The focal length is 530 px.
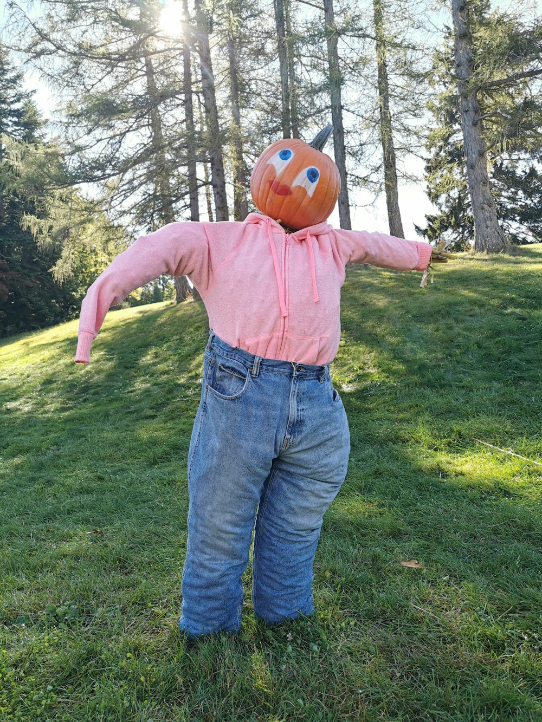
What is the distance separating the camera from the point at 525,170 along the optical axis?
23.7m

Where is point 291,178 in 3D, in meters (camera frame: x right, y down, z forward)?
(0.09, -0.78, 2.27)

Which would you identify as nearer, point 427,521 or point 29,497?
point 427,521

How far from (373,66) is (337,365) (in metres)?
8.49

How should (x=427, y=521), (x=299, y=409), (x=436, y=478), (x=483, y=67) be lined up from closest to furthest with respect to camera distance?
(x=299, y=409) < (x=427, y=521) < (x=436, y=478) < (x=483, y=67)

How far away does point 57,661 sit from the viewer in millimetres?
2238

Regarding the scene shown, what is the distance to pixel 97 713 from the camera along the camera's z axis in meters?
1.95

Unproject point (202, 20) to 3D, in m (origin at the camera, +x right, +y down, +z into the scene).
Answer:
(-1.32, -6.62, 10.36)

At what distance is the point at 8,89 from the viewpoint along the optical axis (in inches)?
1048

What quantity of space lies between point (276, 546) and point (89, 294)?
1.30 metres

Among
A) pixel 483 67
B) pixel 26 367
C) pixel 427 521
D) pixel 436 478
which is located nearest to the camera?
pixel 427 521

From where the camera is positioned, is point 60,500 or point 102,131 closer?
point 60,500

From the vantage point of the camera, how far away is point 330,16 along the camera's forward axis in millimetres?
11766

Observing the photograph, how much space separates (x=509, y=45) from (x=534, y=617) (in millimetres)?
10807

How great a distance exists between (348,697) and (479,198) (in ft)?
36.6

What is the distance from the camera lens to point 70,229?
37.9 ft

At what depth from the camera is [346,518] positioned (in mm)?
3549

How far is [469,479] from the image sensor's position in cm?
398

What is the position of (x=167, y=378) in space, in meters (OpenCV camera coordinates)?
(-1.70, 0.29, 8.72)

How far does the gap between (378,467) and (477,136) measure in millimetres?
9439

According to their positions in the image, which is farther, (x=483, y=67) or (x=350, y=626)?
(x=483, y=67)

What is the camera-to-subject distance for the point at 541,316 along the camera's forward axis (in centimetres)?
694

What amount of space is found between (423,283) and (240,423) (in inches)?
51.1
